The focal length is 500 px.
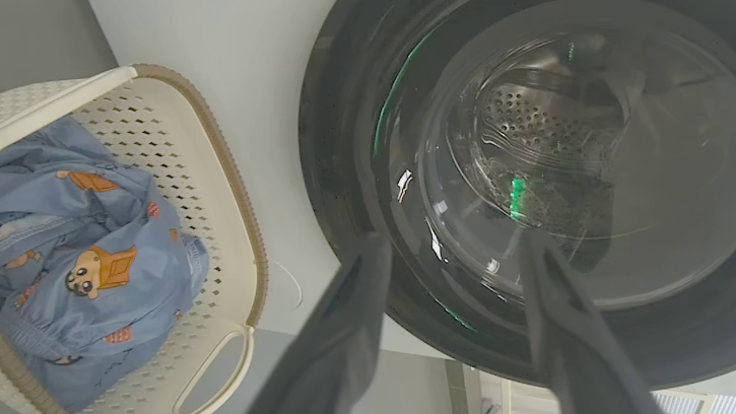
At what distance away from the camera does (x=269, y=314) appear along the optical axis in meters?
0.682

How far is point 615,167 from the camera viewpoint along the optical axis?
0.437m

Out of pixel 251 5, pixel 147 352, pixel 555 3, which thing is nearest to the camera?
pixel 555 3

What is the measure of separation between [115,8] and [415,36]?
0.271 meters

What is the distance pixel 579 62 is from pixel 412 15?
0.163m

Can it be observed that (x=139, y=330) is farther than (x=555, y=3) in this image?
Yes

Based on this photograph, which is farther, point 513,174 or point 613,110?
point 513,174

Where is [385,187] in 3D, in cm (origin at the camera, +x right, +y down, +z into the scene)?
(1.5, -1.6, 43.5)

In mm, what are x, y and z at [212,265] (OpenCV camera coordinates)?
(-152, 57, 554)

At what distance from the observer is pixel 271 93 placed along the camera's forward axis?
0.451m

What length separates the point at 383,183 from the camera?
0.432 m

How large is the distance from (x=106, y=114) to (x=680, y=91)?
1.565ft

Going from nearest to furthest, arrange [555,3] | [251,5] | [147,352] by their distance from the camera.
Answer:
[555,3]
[251,5]
[147,352]

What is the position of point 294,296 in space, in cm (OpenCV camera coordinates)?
(-8.2, 10.5, 63.9)

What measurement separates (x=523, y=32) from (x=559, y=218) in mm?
220

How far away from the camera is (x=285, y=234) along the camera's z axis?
567mm

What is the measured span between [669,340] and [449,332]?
0.208 meters

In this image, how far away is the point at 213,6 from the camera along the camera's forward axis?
1.357ft

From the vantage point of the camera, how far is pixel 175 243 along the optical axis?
484mm

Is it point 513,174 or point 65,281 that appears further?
point 513,174

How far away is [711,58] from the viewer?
11.81 inches

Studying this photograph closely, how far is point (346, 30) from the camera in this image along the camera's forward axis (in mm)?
352

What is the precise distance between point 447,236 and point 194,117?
0.245 metres
